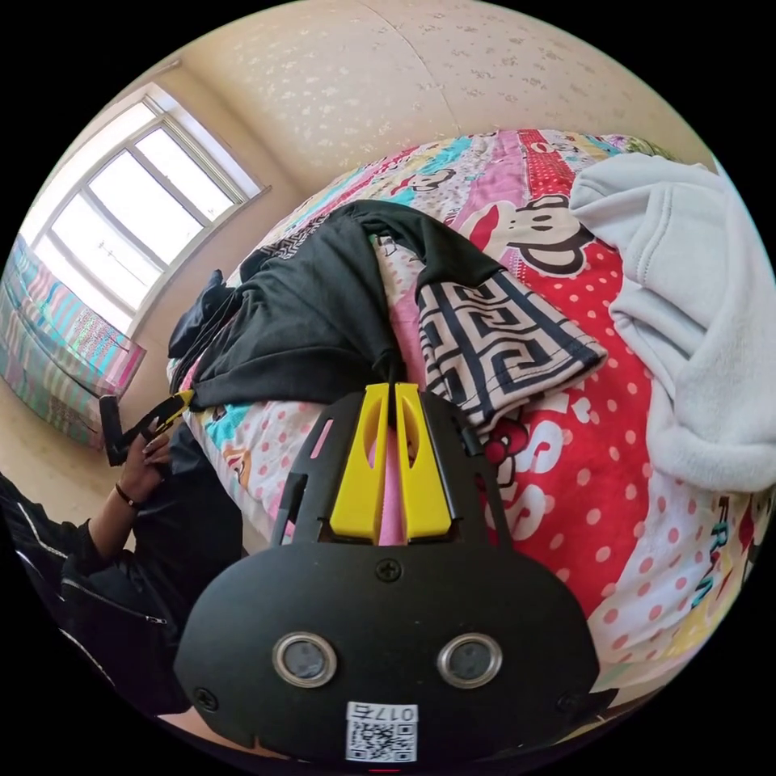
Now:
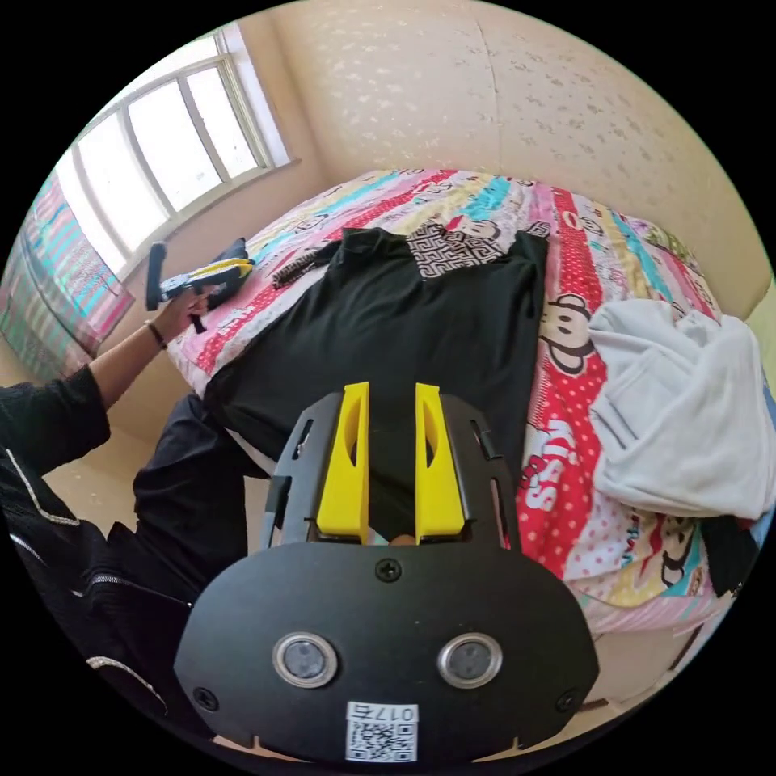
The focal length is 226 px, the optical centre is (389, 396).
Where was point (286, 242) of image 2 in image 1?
hidden
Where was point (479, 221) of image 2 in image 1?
[433, 173]
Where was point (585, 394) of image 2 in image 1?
[597, 296]
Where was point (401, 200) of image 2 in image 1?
[360, 186]
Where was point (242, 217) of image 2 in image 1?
[228, 252]
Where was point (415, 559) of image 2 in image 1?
on the gripper
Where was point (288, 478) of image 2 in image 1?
on the gripper
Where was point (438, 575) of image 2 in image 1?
on the gripper
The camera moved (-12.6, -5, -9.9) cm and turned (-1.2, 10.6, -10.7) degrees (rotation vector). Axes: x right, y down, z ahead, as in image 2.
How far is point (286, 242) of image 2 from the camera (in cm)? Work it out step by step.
Match in image 1: hidden, so can't triangulate
Estimated depth ~ 68.6 cm
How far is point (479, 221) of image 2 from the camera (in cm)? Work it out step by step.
Match in image 1: (433, 173)
Lens distortion: too large to triangulate
Estimated depth ~ 52.2 cm
